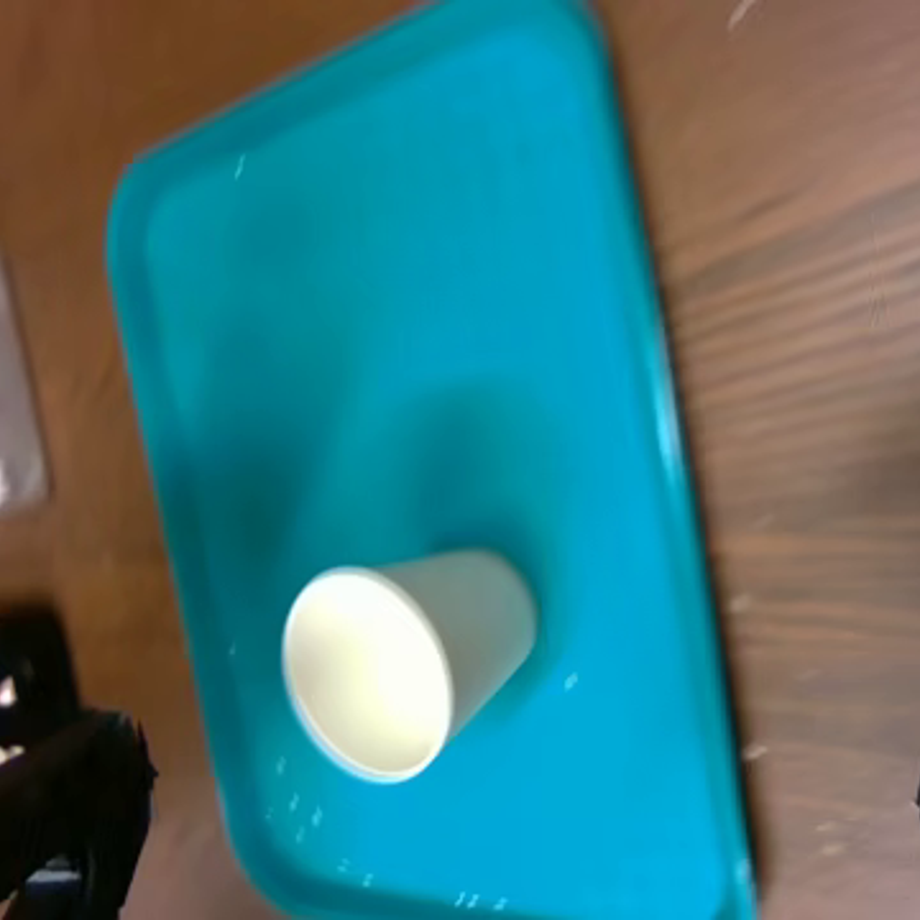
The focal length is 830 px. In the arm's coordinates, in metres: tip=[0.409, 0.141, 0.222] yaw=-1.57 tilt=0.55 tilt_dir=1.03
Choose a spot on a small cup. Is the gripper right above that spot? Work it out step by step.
Small cup: pixel (407, 642)
Spot straight below the gripper: (838, 467)
Error right in the image ≈ -0.129 m
Error up in the image ≈ -0.061 m
Image right, in the arm's axes = (cos(yaw), sin(yaw)) = (cos(-1.57), sin(-1.57)) = (0.001, -1.000)
Image up, in the arm's axes = (-sin(yaw), cos(yaw)) = (1.000, 0.001)
Move = error right · image right + error up · image up = -0.129 · (0.001, -1.000) + (-0.061) · (1.000, 0.001) = (-0.061, 0.129) m
Target = tip + move = (0.409, 0.141) + (-0.061, 0.129) = (0.348, 0.270) m
Length of the move = √((-0.061)² + 0.129²) = 0.143 m
Lined up (within 0.02 m)? 0.143 ≥ 0.02, so no
